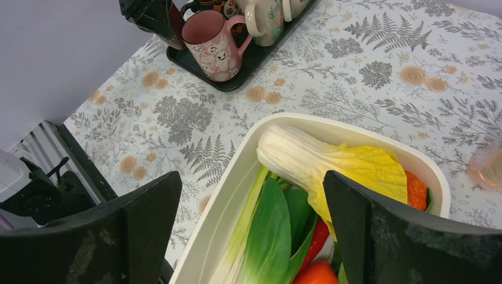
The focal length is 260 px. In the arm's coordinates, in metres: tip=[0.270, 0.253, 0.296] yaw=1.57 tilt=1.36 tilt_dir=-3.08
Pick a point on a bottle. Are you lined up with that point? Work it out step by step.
Bottle: pixel (485, 162)
Where the gripper would land if lowered vertically: (295, 230)
Error right in the picture ~ 0.239 m
Error up in the picture ~ 0.074 m
Picture right, in the arm's axes = (cos(yaw), sin(yaw)) = (cos(1.57), sin(1.57)) = (0.001, 1.000)
Picture up, in the arm's axes = (-sin(yaw), cos(yaw)) = (-1.000, 0.001)
Move = error right * picture right + error up * picture up = 0.239 * (0.001, 1.000) + 0.074 * (-1.000, 0.001) = (-0.074, 0.239) m
New position = tip + move = (0.270, 0.253) + (-0.074, 0.239) = (0.196, 0.492) m
Length of the move = sqrt((-0.074)**2 + 0.239**2) = 0.250 m
Lined up (within 0.02 m)? 0.250 >= 0.02, so no
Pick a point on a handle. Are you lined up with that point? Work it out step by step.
Handle: pixel (235, 20)
Where the gripper would land if lowered vertically: (295, 230)
Error right in the picture ~ -0.074 m
Error up in the picture ~ 0.360 m
Picture right, in the arm's axes = (cos(yaw), sin(yaw)) = (cos(1.57), sin(1.57)) = (0.001, 1.000)
Picture up, in the arm's axes = (-sin(yaw), cos(yaw)) = (-1.000, 0.001)
Move = error right * picture right + error up * picture up = -0.074 * (0.001, 1.000) + 0.360 * (-1.000, 0.001) = (-0.360, -0.074) m
New position = tip + move = (0.270, 0.253) + (-0.360, -0.074) = (-0.090, 0.179) m
Length of the move = sqrt((-0.360)**2 + (-0.074)**2) = 0.368 m
Lined up (within 0.02 m)? 0.368 >= 0.02, so no
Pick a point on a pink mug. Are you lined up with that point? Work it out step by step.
Pink mug: pixel (206, 35)
Where the gripper would land if lowered vertically: (295, 230)
Error right in the picture ~ -0.130 m
Error up in the picture ~ 0.337 m
Picture right, in the arm's axes = (cos(yaw), sin(yaw)) = (cos(1.57), sin(1.57)) = (0.001, 1.000)
Picture up, in the arm's axes = (-sin(yaw), cos(yaw)) = (-1.000, 0.001)
Move = error right * picture right + error up * picture up = -0.130 * (0.001, 1.000) + 0.337 * (-1.000, 0.001) = (-0.337, -0.130) m
New position = tip + move = (0.270, 0.253) + (-0.337, -0.130) = (-0.067, 0.123) m
Length of the move = sqrt((-0.337)**2 + (-0.130)**2) = 0.361 m
Lined up (within 0.02 m)? 0.361 >= 0.02, so no
